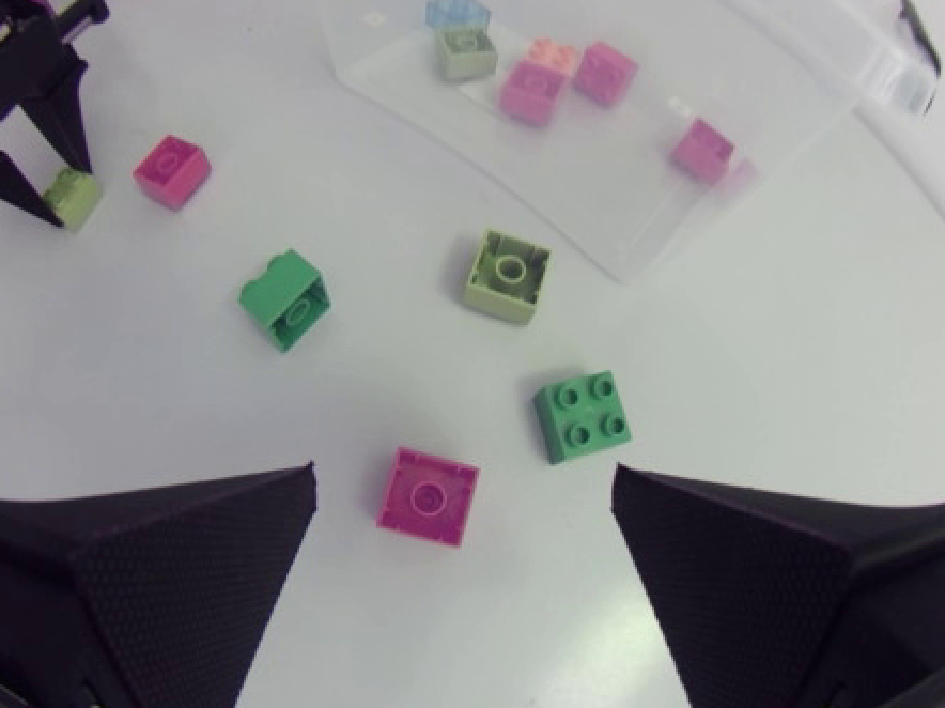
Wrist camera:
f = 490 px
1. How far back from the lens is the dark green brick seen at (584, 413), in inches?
7.6 in
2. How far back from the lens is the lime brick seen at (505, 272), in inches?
8.4 in
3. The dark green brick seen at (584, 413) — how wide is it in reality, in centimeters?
3.4 cm
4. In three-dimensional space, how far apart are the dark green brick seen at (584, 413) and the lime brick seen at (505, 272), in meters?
0.071 m
